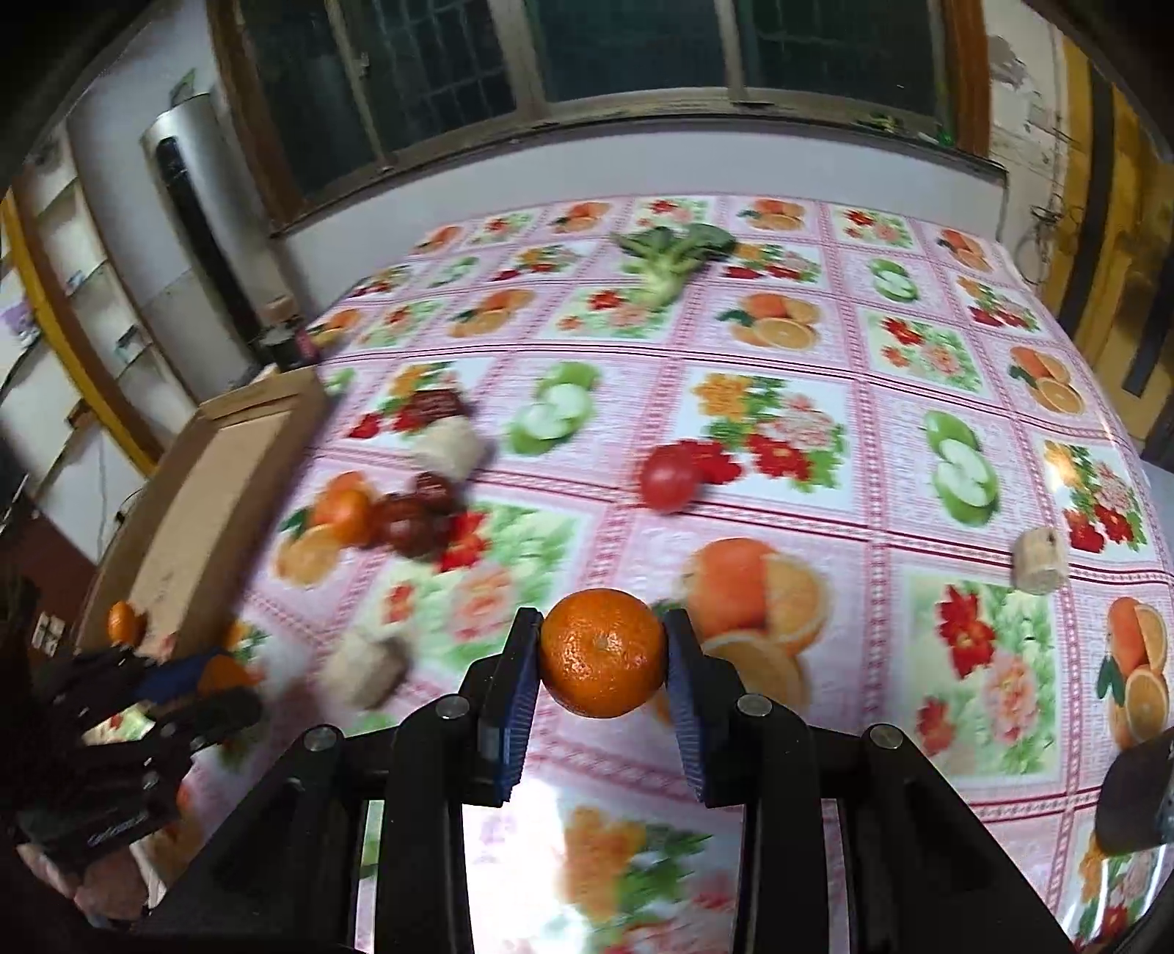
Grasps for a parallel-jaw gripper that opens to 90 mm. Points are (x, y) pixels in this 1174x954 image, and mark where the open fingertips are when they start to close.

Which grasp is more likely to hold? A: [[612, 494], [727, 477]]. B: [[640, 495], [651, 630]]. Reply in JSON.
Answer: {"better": "A", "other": "finger_hits_object"}

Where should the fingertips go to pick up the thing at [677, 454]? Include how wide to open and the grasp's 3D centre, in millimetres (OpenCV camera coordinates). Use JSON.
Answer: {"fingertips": [[619, 494], [723, 487]], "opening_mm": 50, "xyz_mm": [34, -7, 212]}

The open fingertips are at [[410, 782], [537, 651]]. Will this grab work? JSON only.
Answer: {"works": false, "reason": "misses"}

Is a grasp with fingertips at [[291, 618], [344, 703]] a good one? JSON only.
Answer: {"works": false, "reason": "finger_hits_object"}

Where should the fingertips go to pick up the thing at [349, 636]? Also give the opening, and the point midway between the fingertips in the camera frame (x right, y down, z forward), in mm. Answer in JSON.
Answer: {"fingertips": [[327, 738], [431, 622]], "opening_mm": 79, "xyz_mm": [-100, 80, 174]}

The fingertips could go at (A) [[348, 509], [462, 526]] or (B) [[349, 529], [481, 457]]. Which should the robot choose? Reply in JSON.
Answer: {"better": "A", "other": "too_narrow"}

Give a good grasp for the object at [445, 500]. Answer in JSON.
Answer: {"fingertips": [[401, 485], [483, 490]]}

